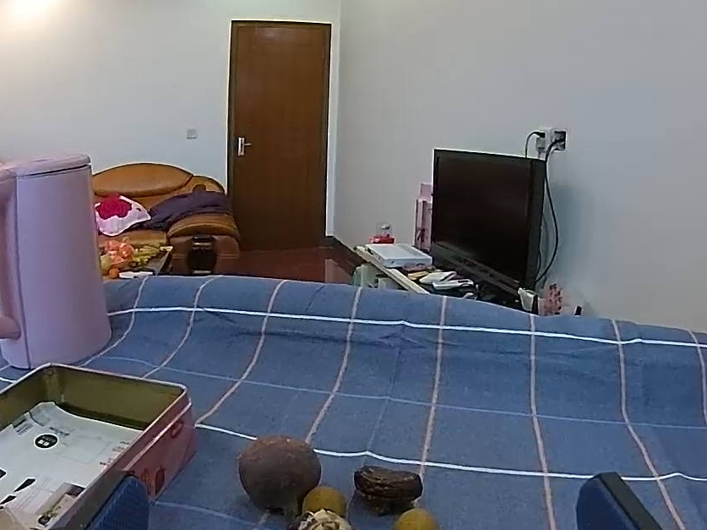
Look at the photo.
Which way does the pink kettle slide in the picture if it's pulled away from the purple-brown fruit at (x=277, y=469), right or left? left
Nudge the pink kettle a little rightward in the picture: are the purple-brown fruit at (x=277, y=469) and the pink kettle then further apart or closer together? closer together
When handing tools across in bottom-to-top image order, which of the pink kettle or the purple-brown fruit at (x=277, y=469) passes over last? the pink kettle
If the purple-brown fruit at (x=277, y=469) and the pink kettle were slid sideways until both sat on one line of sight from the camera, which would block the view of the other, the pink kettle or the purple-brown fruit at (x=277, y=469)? the purple-brown fruit
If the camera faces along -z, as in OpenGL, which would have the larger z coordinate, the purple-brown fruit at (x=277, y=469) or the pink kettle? the purple-brown fruit
